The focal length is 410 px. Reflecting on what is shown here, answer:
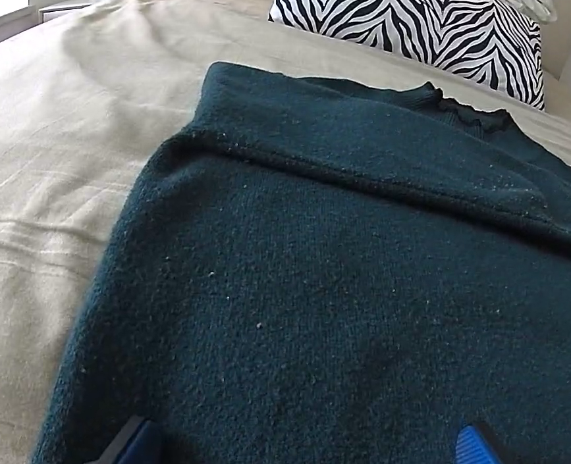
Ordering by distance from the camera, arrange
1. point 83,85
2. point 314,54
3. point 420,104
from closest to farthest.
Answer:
point 83,85
point 420,104
point 314,54

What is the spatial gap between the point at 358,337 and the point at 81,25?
1.948 ft

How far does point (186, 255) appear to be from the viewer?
0.504ft

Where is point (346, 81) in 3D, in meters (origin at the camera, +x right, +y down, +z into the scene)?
(0.055, -0.145, 0.364)

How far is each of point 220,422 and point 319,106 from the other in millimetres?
236

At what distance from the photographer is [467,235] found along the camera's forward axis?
0.690ft

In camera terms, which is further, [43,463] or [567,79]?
[567,79]

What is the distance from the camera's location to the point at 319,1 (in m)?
0.700

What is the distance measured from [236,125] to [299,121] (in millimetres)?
48

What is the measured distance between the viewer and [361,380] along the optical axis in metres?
0.124

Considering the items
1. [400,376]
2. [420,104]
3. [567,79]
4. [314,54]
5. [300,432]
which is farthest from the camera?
[567,79]

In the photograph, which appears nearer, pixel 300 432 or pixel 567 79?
pixel 300 432

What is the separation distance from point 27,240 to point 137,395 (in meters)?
0.090

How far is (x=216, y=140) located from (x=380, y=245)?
0.343ft

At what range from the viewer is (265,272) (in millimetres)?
155

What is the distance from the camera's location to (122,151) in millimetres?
215

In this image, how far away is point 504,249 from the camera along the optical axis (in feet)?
0.685

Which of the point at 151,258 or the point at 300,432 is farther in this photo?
the point at 151,258

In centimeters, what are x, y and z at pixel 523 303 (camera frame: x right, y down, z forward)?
(11.8, 3.1, 17.4)

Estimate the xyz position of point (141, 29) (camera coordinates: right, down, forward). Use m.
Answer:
(-0.198, -0.290, 0.492)

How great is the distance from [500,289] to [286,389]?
12.5 centimetres

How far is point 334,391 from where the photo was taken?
119 millimetres

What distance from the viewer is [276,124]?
244 millimetres
